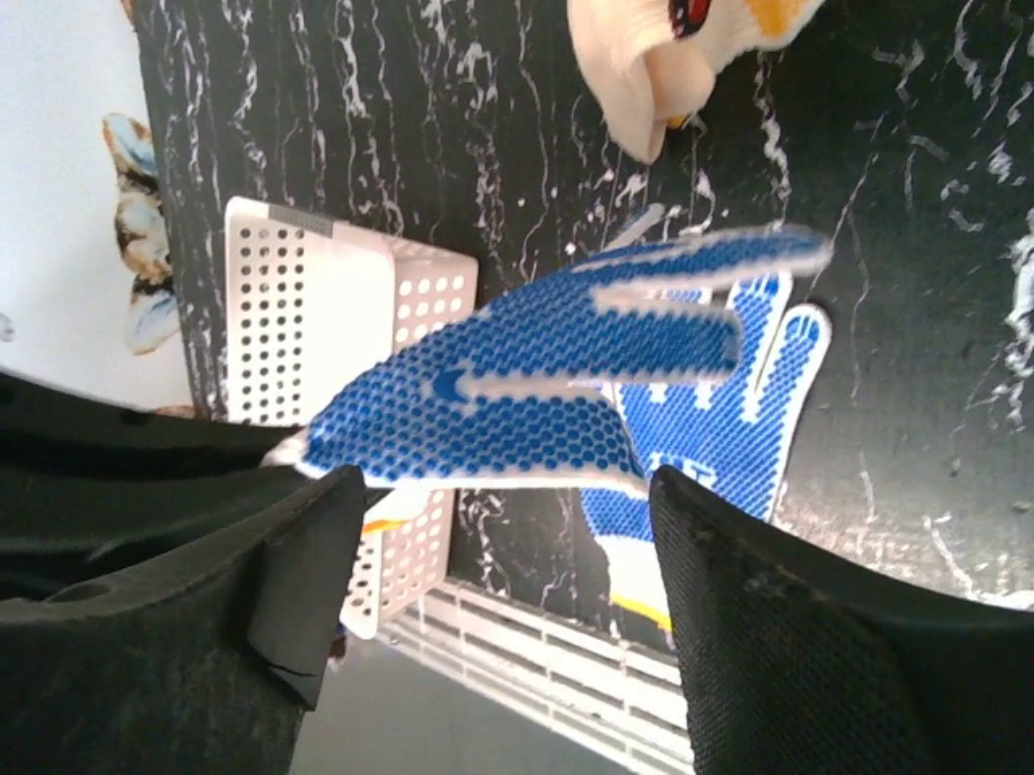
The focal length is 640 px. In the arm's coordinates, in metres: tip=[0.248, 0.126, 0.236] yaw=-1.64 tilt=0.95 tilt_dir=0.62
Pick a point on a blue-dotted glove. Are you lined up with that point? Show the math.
Blue-dotted glove: at (487, 404)
Going straight down, the gripper lands at: (565, 457)
Error right in the picture ≈ -0.024 m
Error up in the picture ≈ 0.011 m
Picture right, in the arm's axes = (cos(yaw), sin(yaw)) = (cos(-1.64), sin(-1.64)) = (-0.069, -0.998)
Picture up, in the arm's axes = (-sin(yaw), cos(yaw)) = (0.998, -0.069)
Move = error right × picture right + error up × picture up = -0.024 × (-0.069, -0.998) + 0.011 × (0.998, -0.069) = (0.013, 0.023) m
New position = tip + move = (0.248, 0.126) + (0.013, 0.023) = (0.261, 0.149) m
Distance to move = √(0.013² + 0.023²) = 0.026 m
Lined up (within 0.02 m)? 0.026 ≥ 0.02, so no
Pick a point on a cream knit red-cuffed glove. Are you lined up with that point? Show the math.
Cream knit red-cuffed glove: at (651, 55)
Going straight down, the gripper lands at: (565, 457)
Error right in the picture ≈ -0.053 m (as if seen from straight overhead; perspective puts the point's pixel right of the landing spot)
Error up in the picture ≈ 0.138 m
Picture right, in the arm's axes = (cos(yaw), sin(yaw)) = (cos(-1.64), sin(-1.64)) = (-0.069, -0.998)
Picture up, in the arm's axes = (-sin(yaw), cos(yaw)) = (0.998, -0.069)
Move = error right × picture right + error up × picture up = -0.053 × (-0.069, -0.998) + 0.138 × (0.998, -0.069) = (0.141, 0.043) m
New position = tip + move = (0.248, 0.126) + (0.141, 0.043) = (0.389, 0.169) m
Distance to move = √(0.141² + 0.043²) = 0.147 m
Lined up (within 0.02 m)? 0.147 ≥ 0.02, so no
